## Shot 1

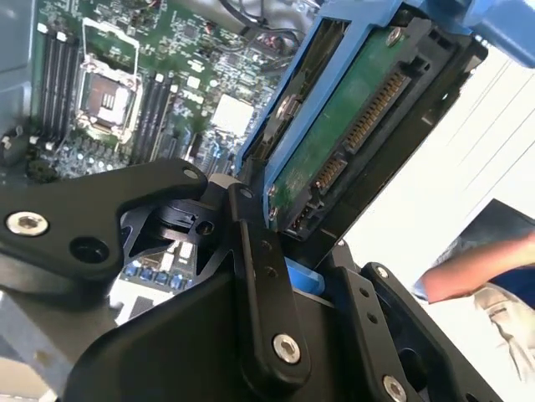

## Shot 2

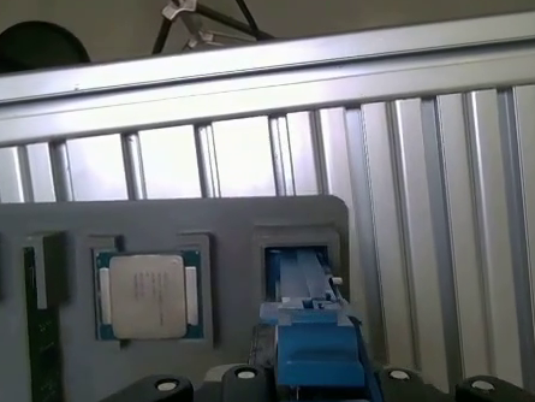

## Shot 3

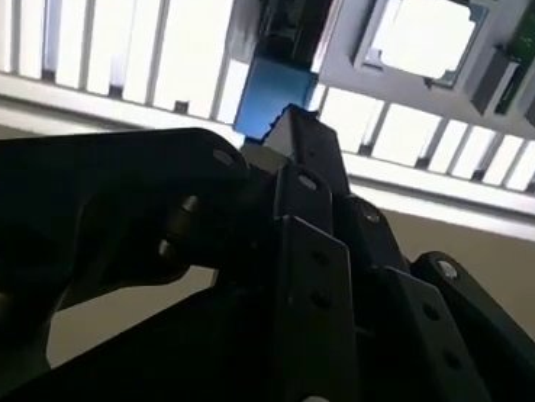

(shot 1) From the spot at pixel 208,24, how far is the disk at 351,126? About 36.4 cm.
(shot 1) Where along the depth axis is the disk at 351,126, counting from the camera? About 9.9 cm.
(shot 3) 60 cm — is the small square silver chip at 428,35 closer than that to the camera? Yes.
